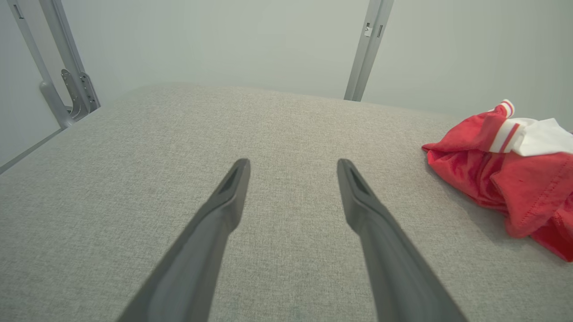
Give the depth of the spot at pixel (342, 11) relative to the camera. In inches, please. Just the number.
24.4
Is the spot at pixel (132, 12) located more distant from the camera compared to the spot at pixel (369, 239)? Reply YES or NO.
YES
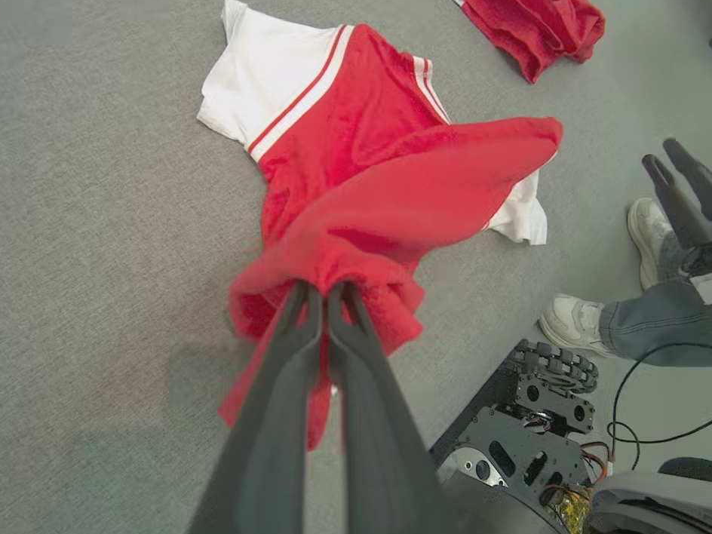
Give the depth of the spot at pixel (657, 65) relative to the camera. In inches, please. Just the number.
52.0
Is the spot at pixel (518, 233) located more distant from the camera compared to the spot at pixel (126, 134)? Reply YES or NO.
YES
